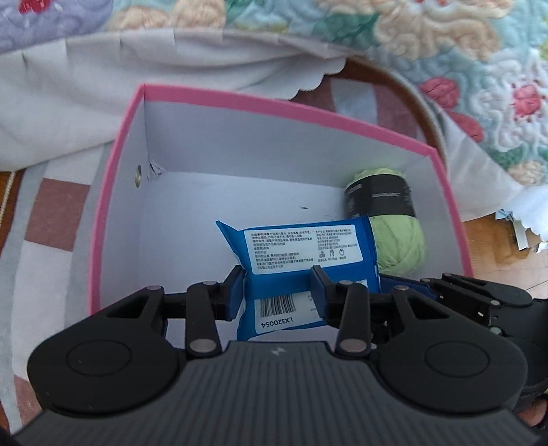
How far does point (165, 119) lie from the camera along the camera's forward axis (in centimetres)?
17.1

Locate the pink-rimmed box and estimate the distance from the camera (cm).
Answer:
[284, 106], 17.8 cm

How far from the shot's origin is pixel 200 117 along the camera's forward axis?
0.17 metres

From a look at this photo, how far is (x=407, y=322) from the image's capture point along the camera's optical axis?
65 mm

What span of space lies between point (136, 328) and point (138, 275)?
15.2 centimetres

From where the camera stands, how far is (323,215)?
280 millimetres

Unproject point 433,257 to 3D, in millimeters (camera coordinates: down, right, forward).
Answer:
(48, 166, 231)

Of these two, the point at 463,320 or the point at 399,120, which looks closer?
the point at 463,320

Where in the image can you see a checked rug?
(45,213)

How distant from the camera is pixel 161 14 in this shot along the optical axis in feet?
0.51

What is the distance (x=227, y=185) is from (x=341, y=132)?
12.2 cm

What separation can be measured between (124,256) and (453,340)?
0.588 feet

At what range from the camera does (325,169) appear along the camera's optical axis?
0.26 meters

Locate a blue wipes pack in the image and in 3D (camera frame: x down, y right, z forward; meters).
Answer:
[301,254], at (0.027, 0.016, 0.161)

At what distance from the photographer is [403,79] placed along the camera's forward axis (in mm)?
220

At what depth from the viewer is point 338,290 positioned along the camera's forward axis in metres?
0.11

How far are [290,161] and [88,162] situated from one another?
211 millimetres

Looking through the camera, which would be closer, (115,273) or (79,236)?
(115,273)

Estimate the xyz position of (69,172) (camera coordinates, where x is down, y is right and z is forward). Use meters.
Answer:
(-0.041, -0.214, 0.198)

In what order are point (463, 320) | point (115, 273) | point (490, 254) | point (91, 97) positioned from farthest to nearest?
point (490, 254), point (91, 97), point (115, 273), point (463, 320)
